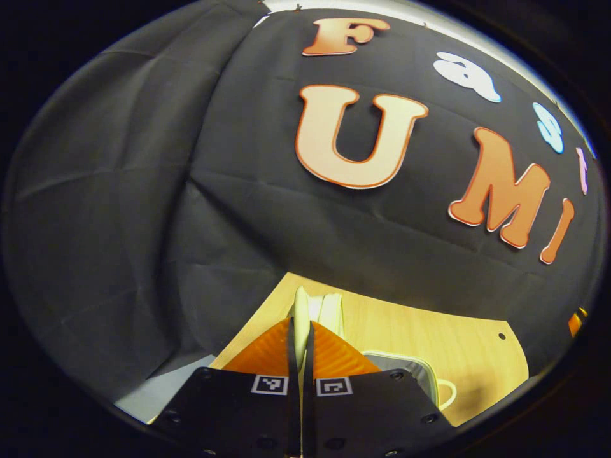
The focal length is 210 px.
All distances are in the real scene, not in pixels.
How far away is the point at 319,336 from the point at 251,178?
0.540 m

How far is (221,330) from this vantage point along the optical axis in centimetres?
74.5

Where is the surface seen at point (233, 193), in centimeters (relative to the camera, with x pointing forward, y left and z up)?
(60.2, 22.6, 12.9)

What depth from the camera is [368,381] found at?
0.193 feet

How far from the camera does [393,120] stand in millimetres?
385

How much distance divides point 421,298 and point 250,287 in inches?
24.89

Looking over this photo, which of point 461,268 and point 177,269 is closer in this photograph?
point 461,268

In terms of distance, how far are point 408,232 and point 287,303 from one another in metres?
0.418

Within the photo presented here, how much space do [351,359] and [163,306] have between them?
0.808 meters

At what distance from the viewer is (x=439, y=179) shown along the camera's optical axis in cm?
41.4

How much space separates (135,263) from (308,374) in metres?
0.662

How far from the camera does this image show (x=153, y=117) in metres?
0.369

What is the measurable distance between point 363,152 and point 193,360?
1248mm

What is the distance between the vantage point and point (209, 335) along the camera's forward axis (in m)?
0.747

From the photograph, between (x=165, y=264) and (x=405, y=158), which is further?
(x=165, y=264)

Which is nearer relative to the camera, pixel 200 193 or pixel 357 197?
pixel 357 197

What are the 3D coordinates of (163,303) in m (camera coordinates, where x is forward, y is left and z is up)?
(0.596, 0.545, -0.324)

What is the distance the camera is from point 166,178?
50.8 centimetres

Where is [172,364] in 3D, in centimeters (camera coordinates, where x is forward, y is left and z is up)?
(60.4, 64.2, -74.0)

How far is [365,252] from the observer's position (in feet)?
1.870

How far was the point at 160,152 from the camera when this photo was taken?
448 mm
